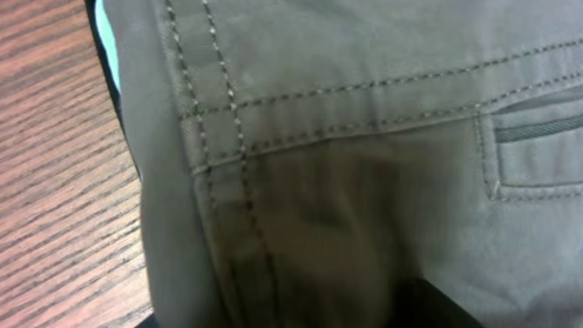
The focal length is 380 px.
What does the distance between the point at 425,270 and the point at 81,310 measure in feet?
0.360

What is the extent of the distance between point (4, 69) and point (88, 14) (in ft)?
0.109

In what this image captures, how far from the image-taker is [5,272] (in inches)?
4.89

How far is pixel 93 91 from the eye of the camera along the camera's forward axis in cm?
13.3

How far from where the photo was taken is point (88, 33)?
136 millimetres

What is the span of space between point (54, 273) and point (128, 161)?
42 millimetres

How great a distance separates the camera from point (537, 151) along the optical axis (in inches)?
5.31

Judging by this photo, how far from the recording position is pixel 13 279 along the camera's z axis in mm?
124

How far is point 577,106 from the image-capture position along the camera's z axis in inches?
5.51

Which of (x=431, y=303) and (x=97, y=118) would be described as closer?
(x=431, y=303)

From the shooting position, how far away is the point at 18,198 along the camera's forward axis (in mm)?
127

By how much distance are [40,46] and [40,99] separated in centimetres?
1.9

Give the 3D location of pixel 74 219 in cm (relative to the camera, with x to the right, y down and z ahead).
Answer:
(-7.1, 1.8, 12.8)

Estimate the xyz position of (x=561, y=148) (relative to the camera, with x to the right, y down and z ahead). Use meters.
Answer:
(0.102, -0.006, 0.137)

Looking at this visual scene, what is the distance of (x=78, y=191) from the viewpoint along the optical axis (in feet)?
0.425

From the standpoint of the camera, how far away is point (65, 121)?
13.2cm

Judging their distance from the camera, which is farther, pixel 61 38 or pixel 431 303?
pixel 61 38

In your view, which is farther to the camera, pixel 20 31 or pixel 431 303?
pixel 20 31

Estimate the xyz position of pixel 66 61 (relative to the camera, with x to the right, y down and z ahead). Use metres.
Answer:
(-0.078, -0.035, 0.134)

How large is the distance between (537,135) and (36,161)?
176mm

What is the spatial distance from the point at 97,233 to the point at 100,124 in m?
0.037
